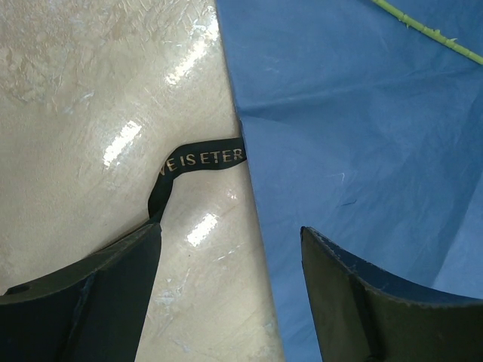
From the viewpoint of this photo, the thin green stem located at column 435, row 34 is 24.5 cm away.
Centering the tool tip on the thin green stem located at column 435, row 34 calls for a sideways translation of 16.8 cm right.
